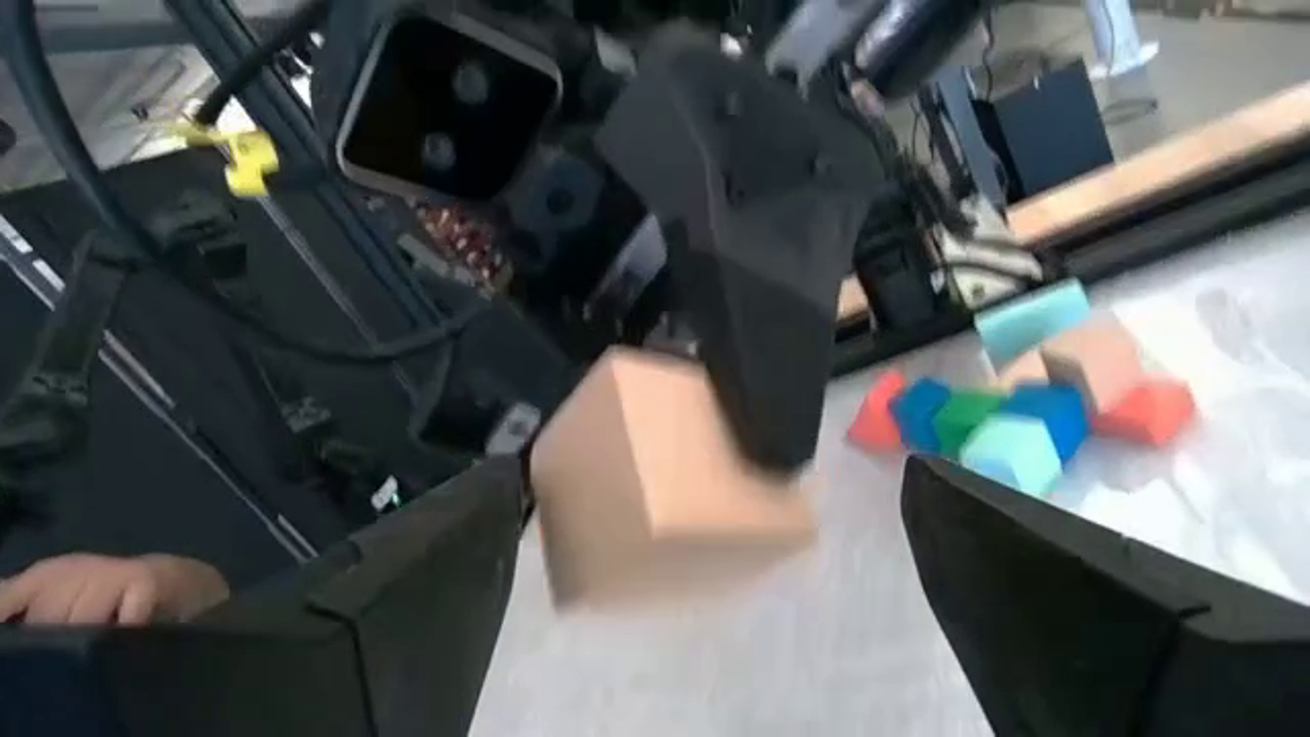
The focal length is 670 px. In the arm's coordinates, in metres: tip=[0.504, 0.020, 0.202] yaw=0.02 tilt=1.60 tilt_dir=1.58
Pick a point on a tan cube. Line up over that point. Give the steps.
Tan cube: at (670, 521)
Going straight down, the gripper lands at: (718, 478)
Gap right in the image ≈ -0.006 m
Gap up in the image ≈ -0.018 m
Image right, in the arm's axes = (cos(yaw), sin(yaw)) = (cos(0.02), sin(0.02)) = (1.000, 0.020)
Image up, in the arm's axes = (-sin(yaw), cos(yaw)) = (-0.020, 1.000)
Move = gap right * image right + gap up * image up = -0.006 * (1.000, 0.020) + (-0.018) * (-0.020, 1.000) = (-0.006, -0.018) m
Target = tip + move = (0.504, 0.020) + (-0.006, -0.018) = (0.498, 0.002) m
Distance to move = sqrt((-0.006)^2 + (-0.018)^2) = 0.019 m
Lined up before the move (within 0.02 m)? 0.019 < 0.02, so yes
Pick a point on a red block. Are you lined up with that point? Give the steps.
Red block: at (1153, 412)
Going straight down, the gripper lands at: (718, 478)
Gap right in the image ≈ 0.162 m
Gap up in the image ≈ 0.186 m
Image right, in the arm's axes = (cos(yaw), sin(yaw)) = (cos(0.02), sin(0.02)) = (1.000, 0.020)
Image up, in the arm's axes = (-sin(yaw), cos(yaw)) = (-0.020, 1.000)
Move = gap right * image right + gap up * image up = 0.162 * (1.000, 0.020) + 0.186 * (-0.020, 1.000) = (0.158, 0.189) m
Target = tip + move = (0.504, 0.020) + (0.158, 0.189) = (0.662, 0.209) m
Distance to move = sqrt(0.158^2 + 0.189^2) = 0.246 m
Lined up (within 0.02 m)? 0.246 >= 0.02, so no
